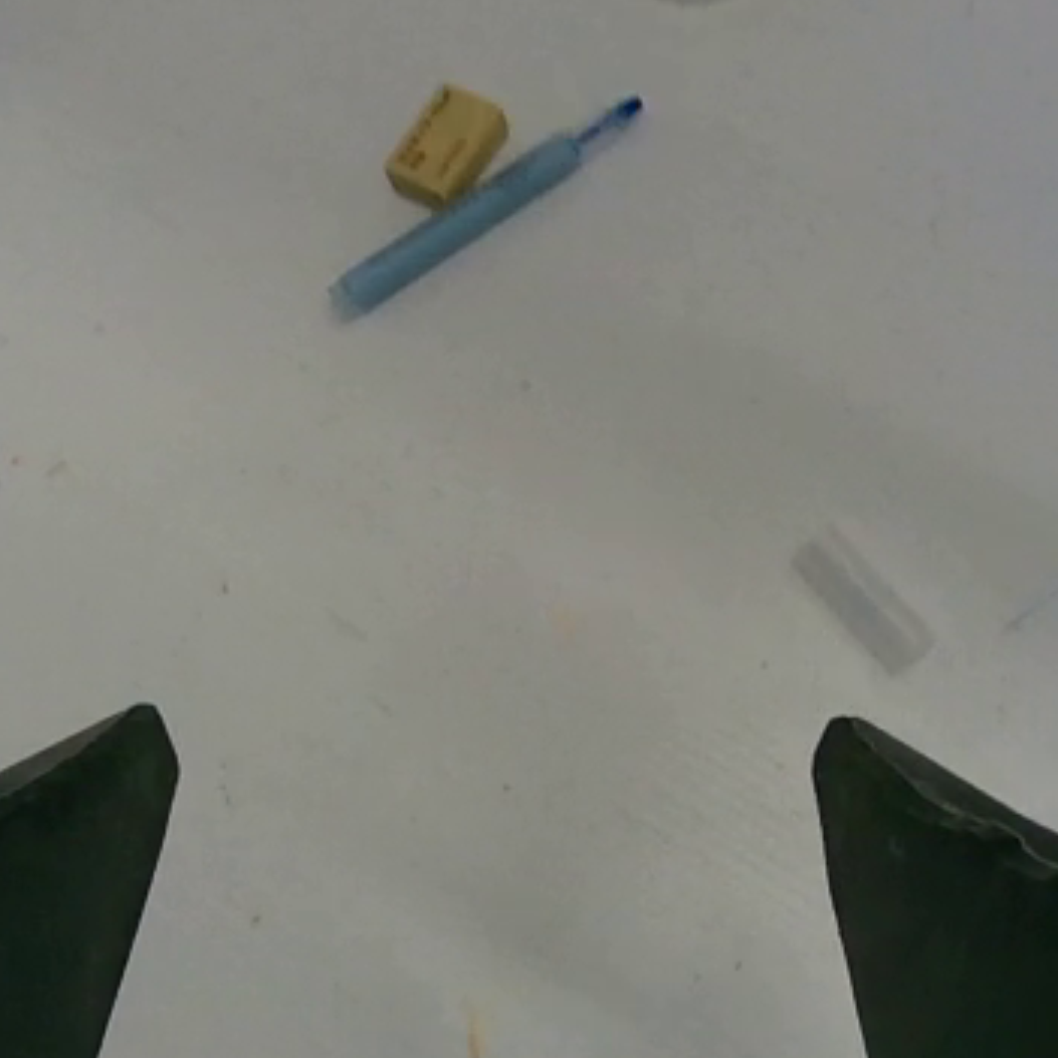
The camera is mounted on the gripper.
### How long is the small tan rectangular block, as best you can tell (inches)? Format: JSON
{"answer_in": 1.4}

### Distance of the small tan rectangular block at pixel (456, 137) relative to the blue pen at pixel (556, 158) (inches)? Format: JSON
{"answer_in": 1.2}

